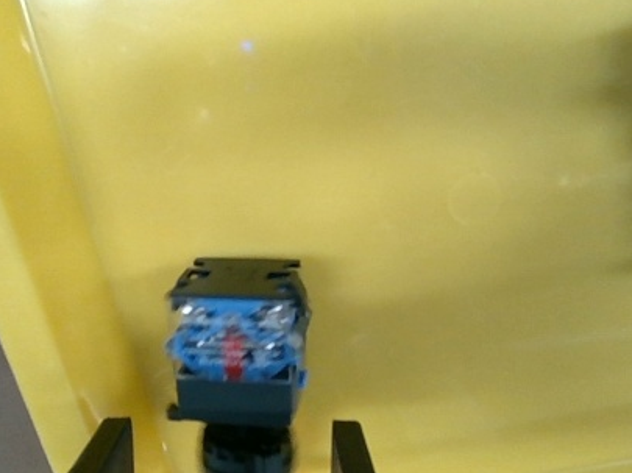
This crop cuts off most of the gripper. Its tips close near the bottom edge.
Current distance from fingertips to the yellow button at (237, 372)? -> 0.022 m
